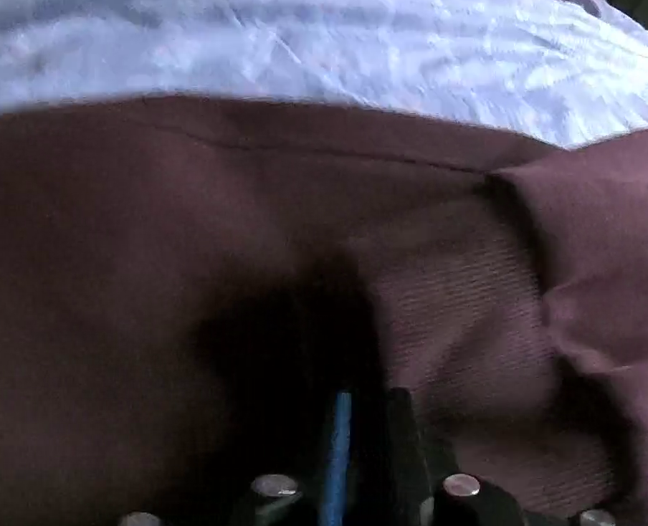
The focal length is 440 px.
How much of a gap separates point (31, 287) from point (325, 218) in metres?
0.121

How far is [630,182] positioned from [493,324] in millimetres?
91

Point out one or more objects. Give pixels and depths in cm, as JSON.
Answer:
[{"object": "pants", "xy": [84, 306], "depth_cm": 14.2}, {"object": "ribbed cuff", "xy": [471, 335], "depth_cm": 12.3}]

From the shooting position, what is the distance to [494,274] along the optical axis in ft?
0.420

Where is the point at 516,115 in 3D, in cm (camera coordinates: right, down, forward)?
(14.0, -11.2, 29.2)

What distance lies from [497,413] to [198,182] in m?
0.141

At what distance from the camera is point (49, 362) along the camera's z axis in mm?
127

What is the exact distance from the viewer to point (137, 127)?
0.550 feet

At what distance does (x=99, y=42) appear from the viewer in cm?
26.6

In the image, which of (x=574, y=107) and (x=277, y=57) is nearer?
(x=277, y=57)

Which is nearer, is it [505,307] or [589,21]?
[505,307]

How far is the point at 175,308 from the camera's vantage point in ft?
0.496

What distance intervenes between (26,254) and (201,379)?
0.278 ft

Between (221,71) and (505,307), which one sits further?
(221,71)

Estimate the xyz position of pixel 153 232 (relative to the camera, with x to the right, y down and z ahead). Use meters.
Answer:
(-0.067, -0.012, 0.163)

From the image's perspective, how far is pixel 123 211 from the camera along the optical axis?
6.30 inches

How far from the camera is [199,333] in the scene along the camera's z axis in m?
0.148

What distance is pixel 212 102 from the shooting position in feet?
0.607
